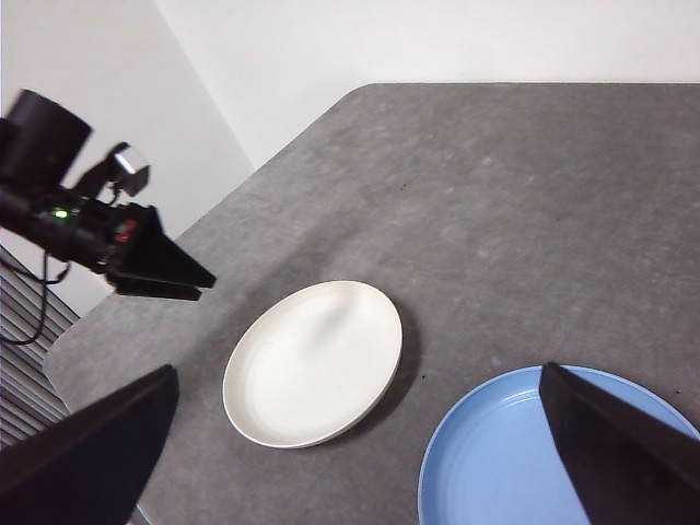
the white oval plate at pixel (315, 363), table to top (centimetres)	1.9
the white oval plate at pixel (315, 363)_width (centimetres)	19.9
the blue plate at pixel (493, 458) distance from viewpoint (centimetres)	38.4
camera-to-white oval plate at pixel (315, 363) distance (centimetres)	52.6
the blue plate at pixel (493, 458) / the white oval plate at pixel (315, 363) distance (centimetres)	21.2
